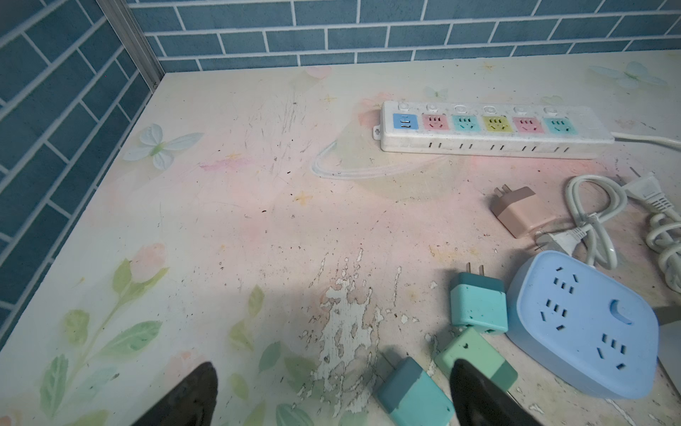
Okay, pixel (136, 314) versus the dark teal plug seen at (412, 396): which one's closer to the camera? The dark teal plug seen at (412, 396).
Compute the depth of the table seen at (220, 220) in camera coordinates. Approx. 29.8 cm.
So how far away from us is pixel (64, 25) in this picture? Approx. 35.9 cm.
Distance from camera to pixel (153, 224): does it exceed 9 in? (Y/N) Y.
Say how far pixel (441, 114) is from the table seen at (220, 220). Approx. 33.2 cm.
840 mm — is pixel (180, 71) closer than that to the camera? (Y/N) Y.
